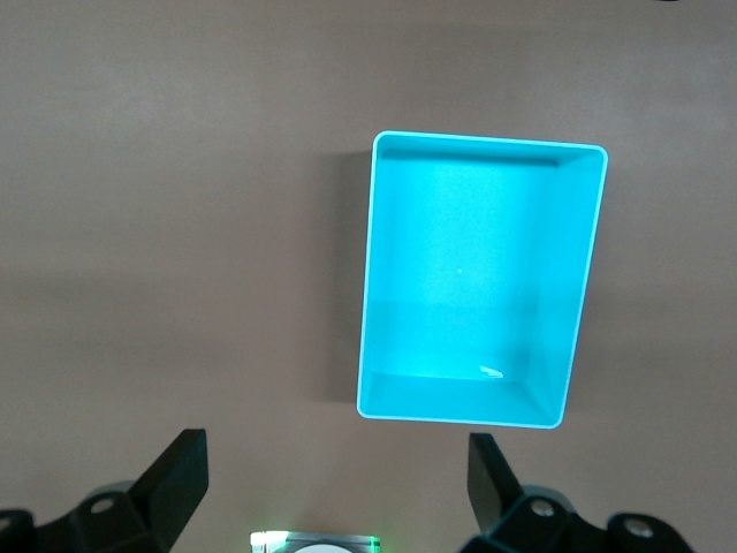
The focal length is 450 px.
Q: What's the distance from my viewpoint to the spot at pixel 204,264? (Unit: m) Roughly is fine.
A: ~0.58 meters
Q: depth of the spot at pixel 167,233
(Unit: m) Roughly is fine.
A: ~0.57 meters
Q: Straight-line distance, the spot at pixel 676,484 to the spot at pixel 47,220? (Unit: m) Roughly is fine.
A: ~0.93 meters
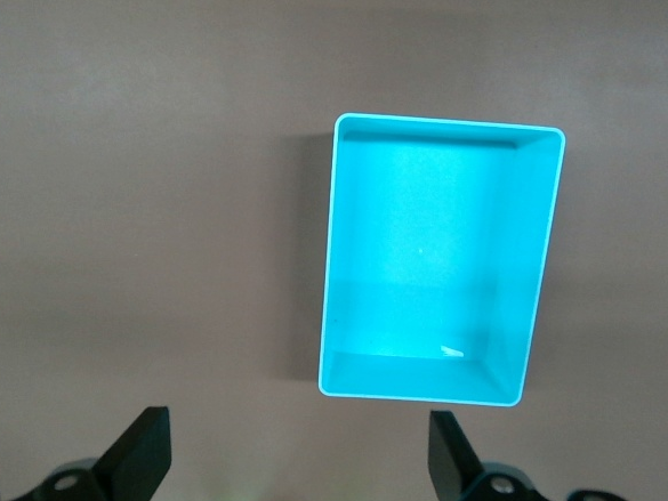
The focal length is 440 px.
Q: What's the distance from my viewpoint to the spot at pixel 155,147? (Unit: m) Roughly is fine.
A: ~0.55 meters
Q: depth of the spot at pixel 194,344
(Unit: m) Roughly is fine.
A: ~0.61 meters
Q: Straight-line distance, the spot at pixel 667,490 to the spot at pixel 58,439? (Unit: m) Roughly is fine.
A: ~0.90 meters
